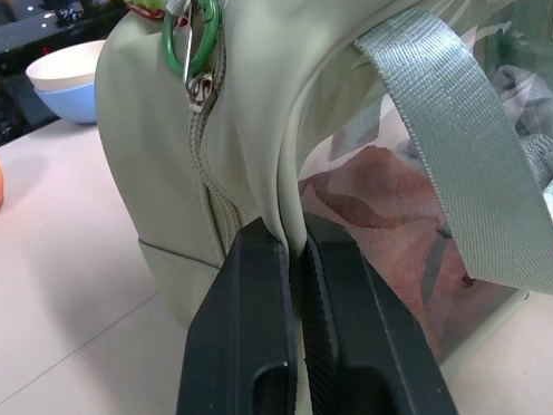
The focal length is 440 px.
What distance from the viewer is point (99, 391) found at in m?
0.201

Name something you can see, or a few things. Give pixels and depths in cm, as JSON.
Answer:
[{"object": "zipper clip", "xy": [191, 34], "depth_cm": 10.5}, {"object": "green pouch", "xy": [255, 96], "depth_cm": 8.3}]

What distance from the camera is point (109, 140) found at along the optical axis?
0.144m

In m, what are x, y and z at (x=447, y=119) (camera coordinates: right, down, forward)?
(0.033, -0.017, 0.086)

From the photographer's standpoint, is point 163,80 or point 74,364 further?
point 74,364

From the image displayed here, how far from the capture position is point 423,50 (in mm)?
83

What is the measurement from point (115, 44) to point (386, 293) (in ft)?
0.344

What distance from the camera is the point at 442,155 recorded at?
88mm

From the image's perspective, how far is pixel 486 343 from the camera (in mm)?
189

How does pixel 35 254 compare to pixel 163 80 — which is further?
pixel 35 254

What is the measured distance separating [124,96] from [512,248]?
0.366ft

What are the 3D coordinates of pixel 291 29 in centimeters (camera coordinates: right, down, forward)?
(0.3, -3.4, 8.4)

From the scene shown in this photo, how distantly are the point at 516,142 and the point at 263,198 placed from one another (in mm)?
51

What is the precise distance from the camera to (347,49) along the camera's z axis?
0.276 ft

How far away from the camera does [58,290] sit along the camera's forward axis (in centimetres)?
26.6

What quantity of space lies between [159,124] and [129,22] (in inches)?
1.21

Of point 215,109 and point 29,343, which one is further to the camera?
point 29,343

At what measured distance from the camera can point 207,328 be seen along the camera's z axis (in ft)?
0.216
